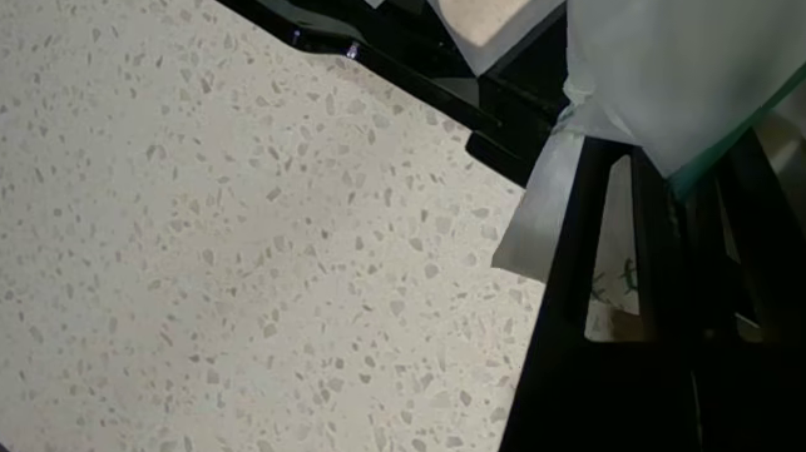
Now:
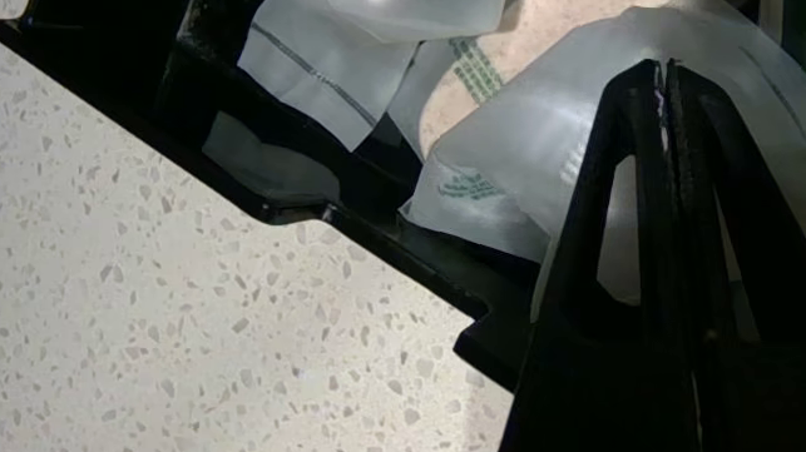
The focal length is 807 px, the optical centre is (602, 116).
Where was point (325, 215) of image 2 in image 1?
[351, 51]
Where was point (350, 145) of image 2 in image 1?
[374, 3]
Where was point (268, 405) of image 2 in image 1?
[299, 267]
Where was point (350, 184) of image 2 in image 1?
[374, 34]
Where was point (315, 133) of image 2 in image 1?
out of view
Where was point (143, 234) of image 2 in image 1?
[184, 114]
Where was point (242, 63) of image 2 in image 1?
out of view
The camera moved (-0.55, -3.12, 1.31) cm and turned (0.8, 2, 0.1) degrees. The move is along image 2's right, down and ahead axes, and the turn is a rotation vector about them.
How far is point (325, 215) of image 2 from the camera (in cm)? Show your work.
Match in image 1: (351, 51)
Lens distortion: small
Without the rotation = (351, 51) rotated by (-0.8, -2, -0.1) degrees = (320, 62)
Disparity in y = 62 - 215 = -153 px
Pixels from centre = 62 - 116 = -54 px
Depth = (focal length × move down - pixels from centre × move ahead) / disparity = (807 × (-3.12) - (-54) × 1.31) / (-153) = (-2517.84 - (-70.74)) / (-153) = -2447.1 / (-153) = 16.0 cm
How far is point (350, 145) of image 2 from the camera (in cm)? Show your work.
Match in image 1: (374, 3)
Lens distortion: small
Without the rotation = (374, 3) rotated by (-0.8, -2, -0.1) degrees = (344, 14)
Disparity in y = 14 - 145 = -131 px
Pixels from centre = 14 - 116 = -102 px
Depth = (focal length × move down - pixels from centre × move ahead) / disparity = (807 × (-3.12) - (-102) × 1.31) / (-131) = (-2517.84 - (-133.62)) / (-131) = -2384.22 / (-131) = 18.2 cm
